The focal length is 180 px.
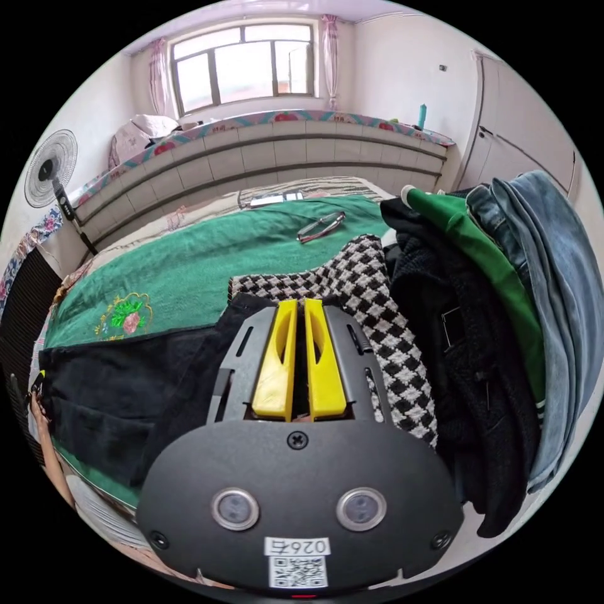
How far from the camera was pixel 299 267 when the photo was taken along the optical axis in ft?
1.37

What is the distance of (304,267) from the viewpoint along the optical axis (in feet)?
1.37

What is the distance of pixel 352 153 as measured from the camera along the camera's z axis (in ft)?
3.90

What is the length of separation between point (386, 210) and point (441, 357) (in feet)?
0.96

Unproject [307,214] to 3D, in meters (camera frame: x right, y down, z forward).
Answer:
(0.012, -0.289, 0.525)

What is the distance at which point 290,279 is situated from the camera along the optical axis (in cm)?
34.9

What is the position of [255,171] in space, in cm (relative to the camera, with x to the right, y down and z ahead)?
(-38.4, -106.1, 114.4)

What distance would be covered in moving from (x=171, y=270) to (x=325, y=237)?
46.5 centimetres

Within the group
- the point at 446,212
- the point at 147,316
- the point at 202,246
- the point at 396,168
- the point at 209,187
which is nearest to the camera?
the point at 446,212

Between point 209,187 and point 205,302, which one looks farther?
point 209,187

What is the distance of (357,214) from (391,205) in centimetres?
27.2

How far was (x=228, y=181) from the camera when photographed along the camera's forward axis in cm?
113.2

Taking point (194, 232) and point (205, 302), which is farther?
point (194, 232)

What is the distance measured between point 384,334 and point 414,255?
0.11 metres

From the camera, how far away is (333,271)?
29.7 cm

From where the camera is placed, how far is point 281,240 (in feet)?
1.61

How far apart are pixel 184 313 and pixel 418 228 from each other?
47.3 cm

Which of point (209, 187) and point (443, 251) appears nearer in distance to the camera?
point (443, 251)

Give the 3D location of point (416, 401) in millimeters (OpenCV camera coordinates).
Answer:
(132, 112, 167)

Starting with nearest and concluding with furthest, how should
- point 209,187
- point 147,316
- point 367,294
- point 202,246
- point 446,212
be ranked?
point 446,212 → point 367,294 → point 147,316 → point 202,246 → point 209,187

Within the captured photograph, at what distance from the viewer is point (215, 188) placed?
1.14 meters

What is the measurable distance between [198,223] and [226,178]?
3.042 ft

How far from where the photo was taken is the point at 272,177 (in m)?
1.23
